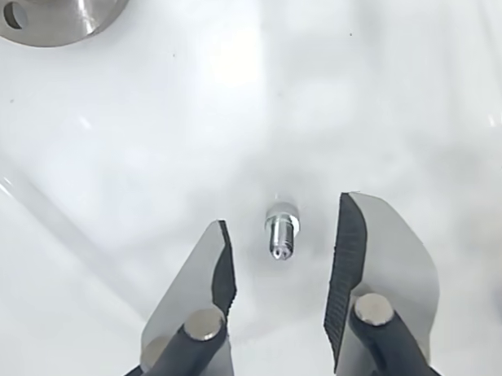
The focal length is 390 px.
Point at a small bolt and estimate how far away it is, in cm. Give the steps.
Pixel: (281, 237)
Opposite edges: (282, 201), (282, 260)
Apparent size = 260 − 201 = 59 px
True size ≈ 2.2 cm
Depth = focal length × true size ÷ apparent size = 390 × 2.2 ÷ 59 = 14.5 cm
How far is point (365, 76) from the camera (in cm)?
12.5
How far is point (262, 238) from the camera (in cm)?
15.7
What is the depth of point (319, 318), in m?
0.180
